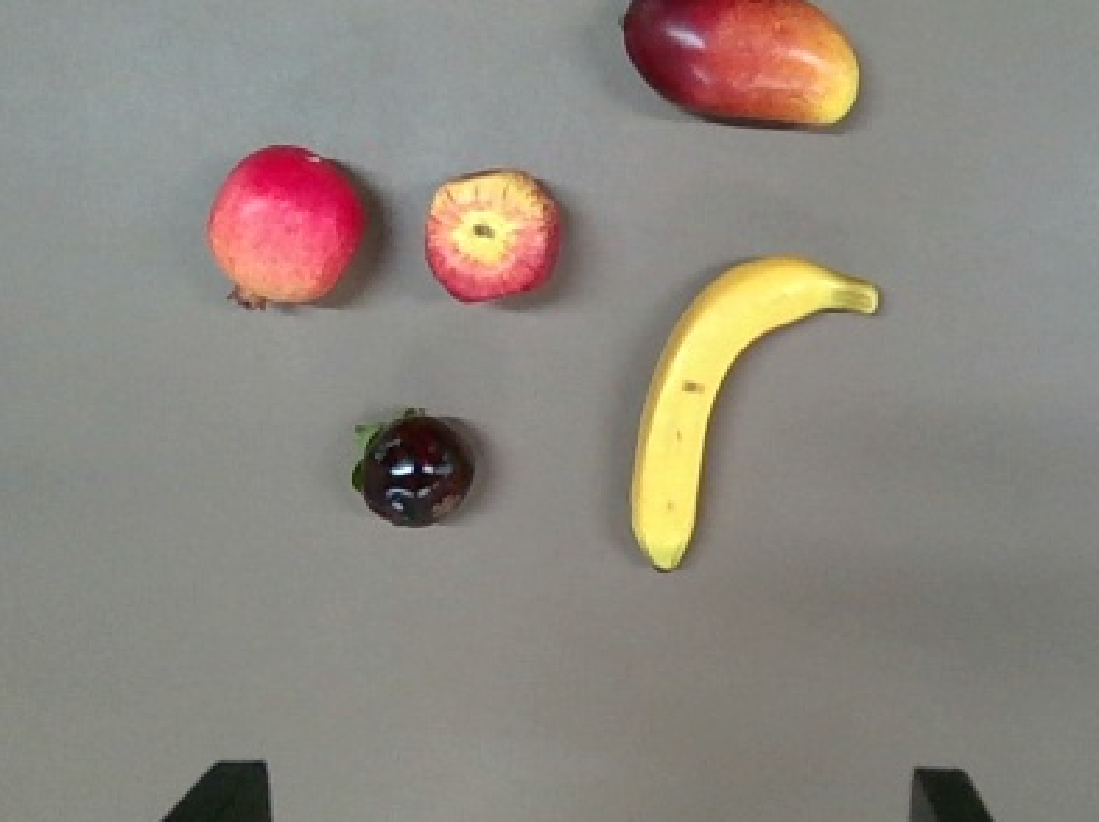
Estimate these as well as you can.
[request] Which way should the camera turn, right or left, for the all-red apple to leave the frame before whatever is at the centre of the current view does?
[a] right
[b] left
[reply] a
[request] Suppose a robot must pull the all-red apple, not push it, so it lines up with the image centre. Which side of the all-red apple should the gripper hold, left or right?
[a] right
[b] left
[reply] a
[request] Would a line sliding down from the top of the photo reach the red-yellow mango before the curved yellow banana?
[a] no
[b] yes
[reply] b
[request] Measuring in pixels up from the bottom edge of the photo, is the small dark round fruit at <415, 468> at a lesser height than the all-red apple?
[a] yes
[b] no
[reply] a
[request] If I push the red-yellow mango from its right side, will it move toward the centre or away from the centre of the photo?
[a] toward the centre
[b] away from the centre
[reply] a
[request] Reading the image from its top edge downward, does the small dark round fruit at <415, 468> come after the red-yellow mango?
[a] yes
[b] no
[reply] a
